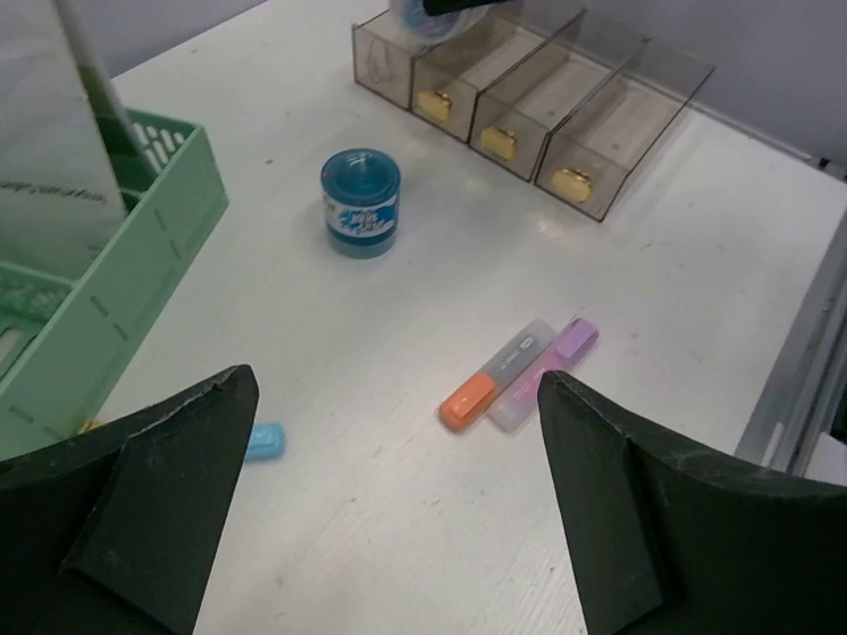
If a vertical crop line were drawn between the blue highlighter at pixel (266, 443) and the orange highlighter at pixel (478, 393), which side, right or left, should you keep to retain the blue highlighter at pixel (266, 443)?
left
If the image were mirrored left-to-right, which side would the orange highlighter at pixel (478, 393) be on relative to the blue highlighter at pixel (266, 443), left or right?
left
